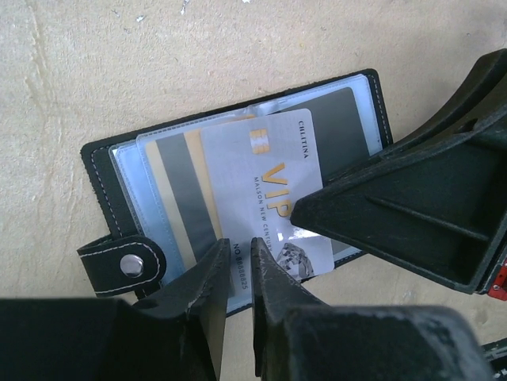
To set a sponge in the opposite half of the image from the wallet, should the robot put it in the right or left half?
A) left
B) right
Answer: A
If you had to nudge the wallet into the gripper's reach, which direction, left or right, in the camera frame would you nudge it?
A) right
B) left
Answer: B
